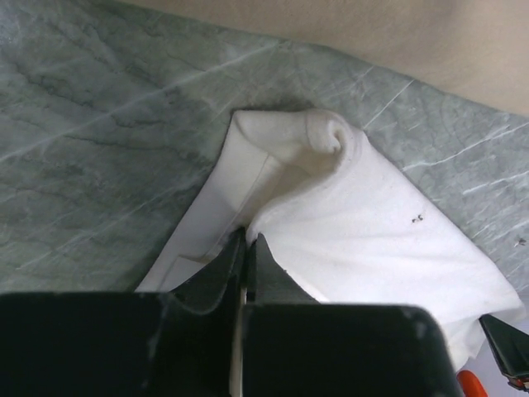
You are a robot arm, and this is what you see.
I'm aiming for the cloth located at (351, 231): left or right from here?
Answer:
right
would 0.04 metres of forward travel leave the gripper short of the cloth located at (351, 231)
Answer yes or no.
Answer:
no
